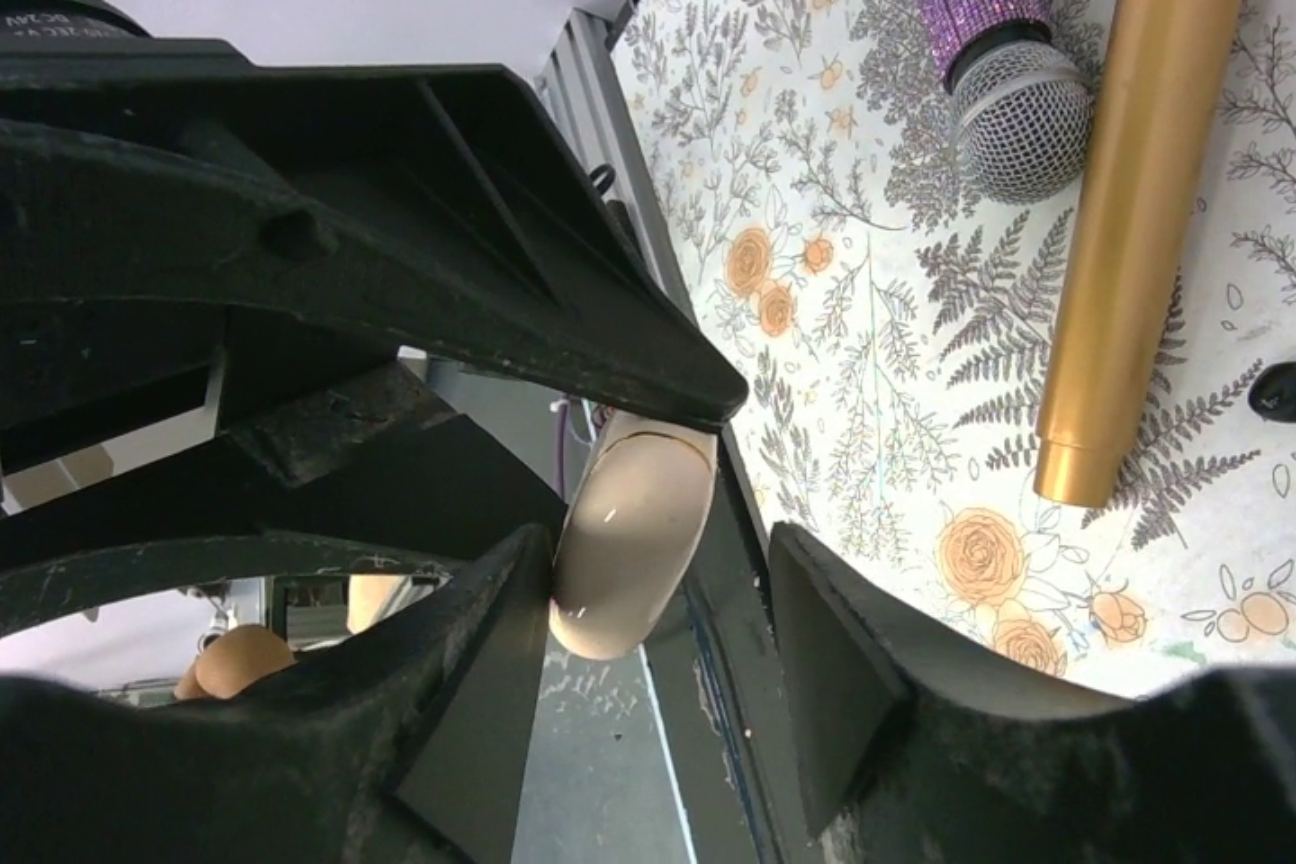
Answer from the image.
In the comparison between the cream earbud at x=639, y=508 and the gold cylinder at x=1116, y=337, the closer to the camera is the cream earbud.
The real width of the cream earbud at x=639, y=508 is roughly 23 millimetres.
